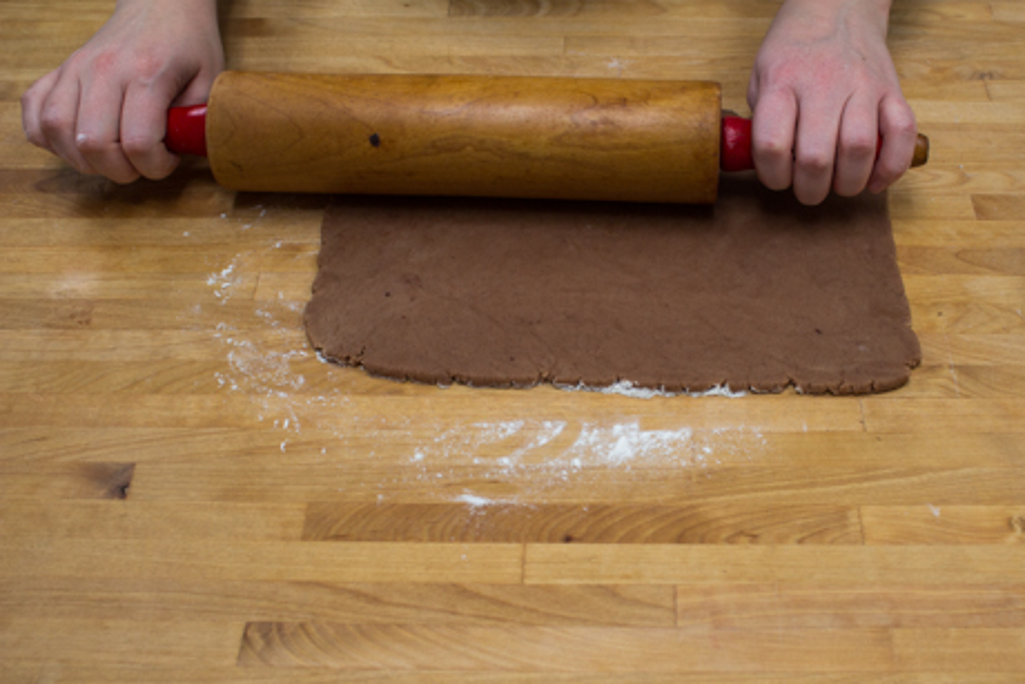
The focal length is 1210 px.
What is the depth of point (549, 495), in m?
0.646
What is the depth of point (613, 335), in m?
0.683
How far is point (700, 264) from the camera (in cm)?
70.8
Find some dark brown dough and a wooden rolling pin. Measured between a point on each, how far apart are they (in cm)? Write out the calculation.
Dark brown dough: at (618, 292), depth ≈ 69.8 cm
Wooden rolling pin: at (469, 139), depth ≈ 69.7 cm
Offset across the image ≈ 12.4 cm
Depth offset = 69.8 − 69.7 = 0.1 cm
Total distance = √(offset across the image² + depth offset²) = √(12.4² + 0.1²) = 12.4 cm
